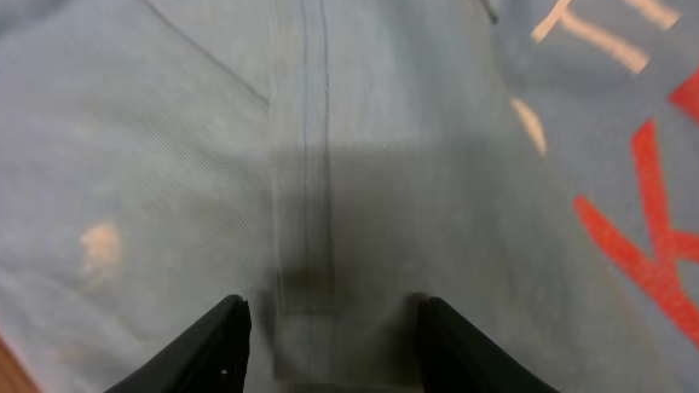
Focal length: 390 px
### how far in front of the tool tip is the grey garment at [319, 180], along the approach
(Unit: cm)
3.1

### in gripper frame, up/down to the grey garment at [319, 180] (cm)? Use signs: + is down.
-2.2

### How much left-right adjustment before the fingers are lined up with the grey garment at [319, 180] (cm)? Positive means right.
-0.3

